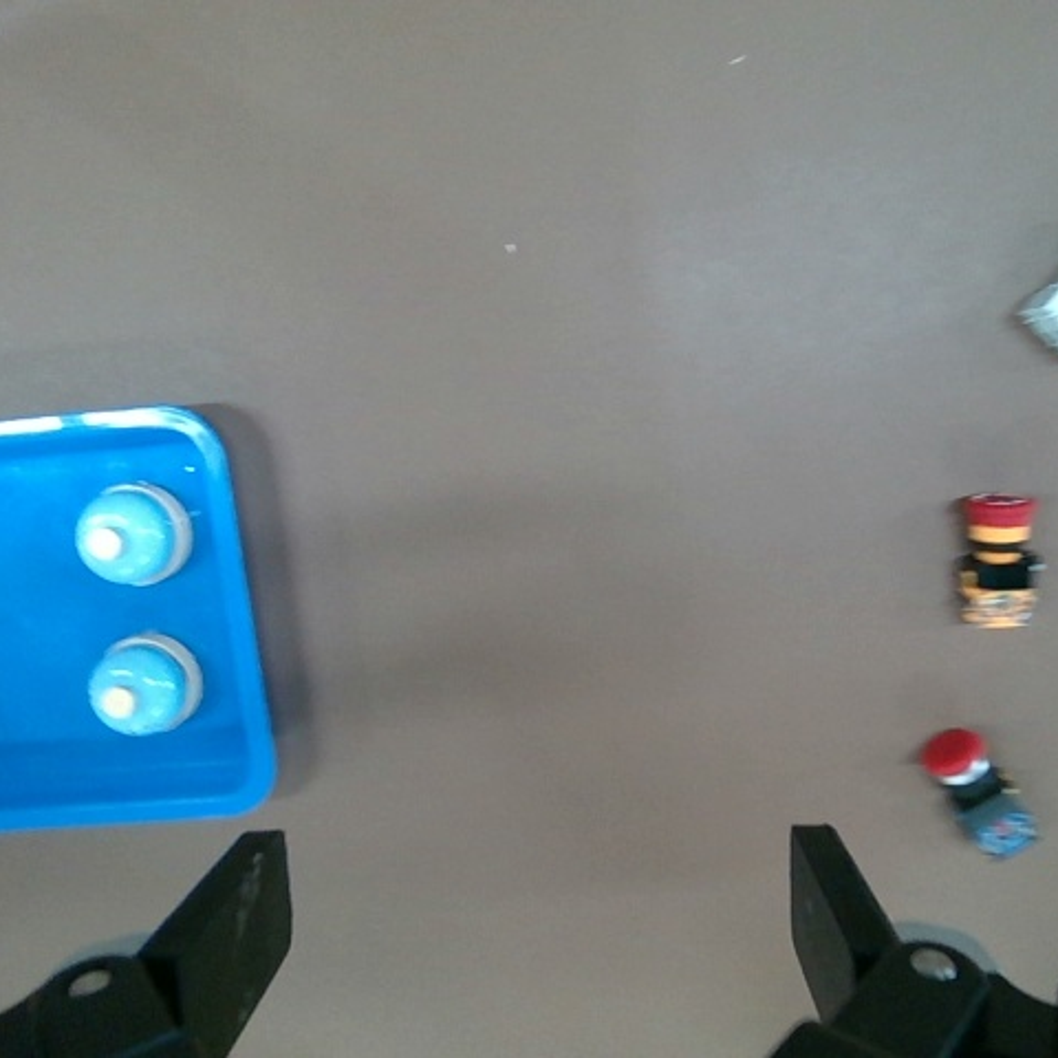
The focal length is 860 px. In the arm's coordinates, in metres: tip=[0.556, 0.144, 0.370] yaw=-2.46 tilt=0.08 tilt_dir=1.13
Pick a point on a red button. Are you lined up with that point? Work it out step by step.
Red button: pixel (970, 787)
Spot straight below the gripper: (617, 537)
Gap right in the picture ≈ 0.217 m
Gap up in the picture ≈ -0.156 m
Picture right, in the arm's axes = (cos(yaw), sin(yaw)) = (cos(-2.46), sin(-2.46)) = (-0.777, -0.630)
Picture up, in the arm's axes = (-sin(yaw), cos(yaw)) = (0.630, -0.777)
Move = gap right · picture right + gap up · picture up = 0.217 · (-0.777, -0.630) + (-0.156) · (0.630, -0.777) = (-0.267, -0.015) m
Target = tip + move = (0.556, 0.144) + (-0.267, -0.015) = (0.289, 0.129) m
Distance to move = √((-0.267)² + (-0.015)²) = 0.267 m
Lined up (within 0.02 m)? 0.267 ≥ 0.02, so no
